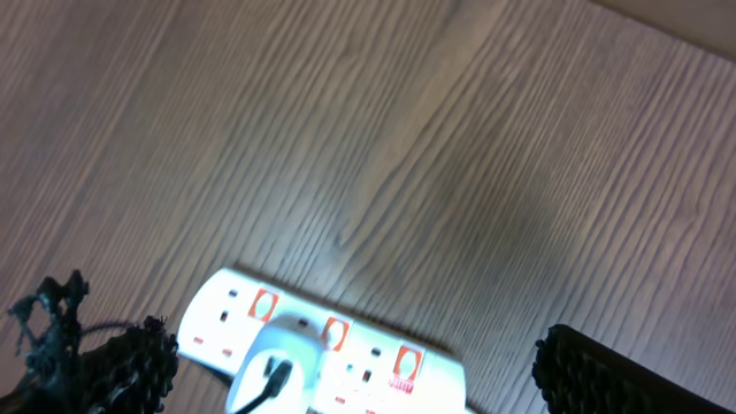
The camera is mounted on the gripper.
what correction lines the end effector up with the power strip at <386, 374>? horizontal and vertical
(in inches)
right 0.6 inches and down 5.5 inches

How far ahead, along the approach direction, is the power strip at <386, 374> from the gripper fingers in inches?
approx. 4.4 inches

